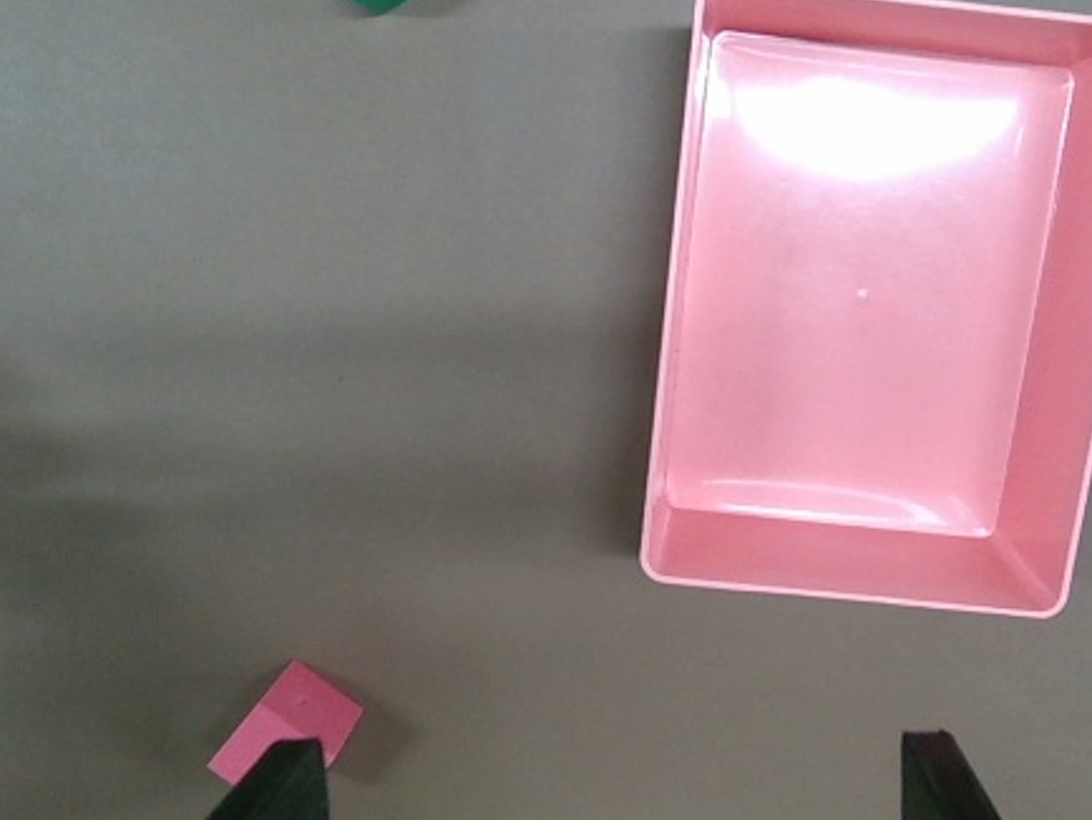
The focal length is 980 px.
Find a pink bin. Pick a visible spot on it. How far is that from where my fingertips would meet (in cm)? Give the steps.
Where the fingertips would meet: pixel (616, 748), depth ≈ 16.4 cm
Pink bin: pixel (917, 174), depth ≈ 59.9 cm
Ahead = object depth - fingertip depth = 59.9 - 16.4 = 43.5 cm
Right of the fingertips ≈ 15.6 cm
Down from the fingertips ≈ -19.5 cm
Total distance = √(ahead² + right² + down²) = √(43.5² + 15.6² + (-19.5)²) = 50.2 cm
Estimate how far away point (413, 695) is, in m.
0.685
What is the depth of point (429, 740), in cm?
69.3
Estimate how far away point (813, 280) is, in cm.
61.5
